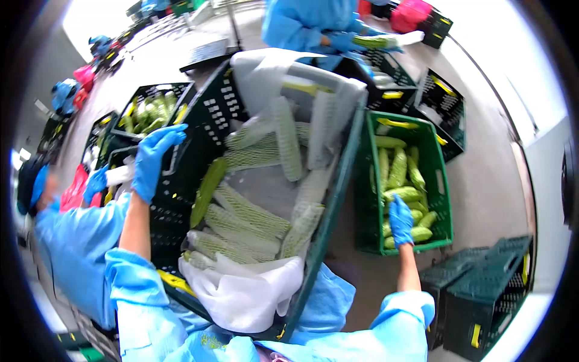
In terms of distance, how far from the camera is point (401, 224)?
1.540 feet

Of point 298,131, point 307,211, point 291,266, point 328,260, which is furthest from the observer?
point 328,260

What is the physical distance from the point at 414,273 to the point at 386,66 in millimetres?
1249

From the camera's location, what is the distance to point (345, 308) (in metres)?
0.379

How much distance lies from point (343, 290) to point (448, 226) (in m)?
0.617

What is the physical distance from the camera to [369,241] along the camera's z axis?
716mm

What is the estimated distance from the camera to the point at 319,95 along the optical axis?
1.458 feet

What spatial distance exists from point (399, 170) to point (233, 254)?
0.747 metres

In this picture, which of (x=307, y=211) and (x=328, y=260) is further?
(x=328, y=260)

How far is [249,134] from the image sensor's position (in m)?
0.567

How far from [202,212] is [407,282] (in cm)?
62.9

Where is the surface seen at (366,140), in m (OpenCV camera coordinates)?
(0.336, -0.200, 0.805)

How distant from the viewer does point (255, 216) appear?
0.554m

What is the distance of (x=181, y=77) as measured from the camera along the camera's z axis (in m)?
1.252

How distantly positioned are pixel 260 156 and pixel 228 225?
248mm

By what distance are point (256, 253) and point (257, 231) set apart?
0.225 feet

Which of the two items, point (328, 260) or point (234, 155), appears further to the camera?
point (328, 260)

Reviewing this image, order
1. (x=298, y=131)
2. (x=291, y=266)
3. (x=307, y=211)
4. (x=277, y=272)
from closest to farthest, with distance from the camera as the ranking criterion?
(x=277, y=272), (x=291, y=266), (x=307, y=211), (x=298, y=131)

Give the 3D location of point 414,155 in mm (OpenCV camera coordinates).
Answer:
(641, -150, 834)

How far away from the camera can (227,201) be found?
1.839 feet

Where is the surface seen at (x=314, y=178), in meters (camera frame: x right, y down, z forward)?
(0.067, -0.015, 0.592)

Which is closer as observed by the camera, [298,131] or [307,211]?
[307,211]

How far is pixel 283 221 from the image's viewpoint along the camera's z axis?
0.549 meters
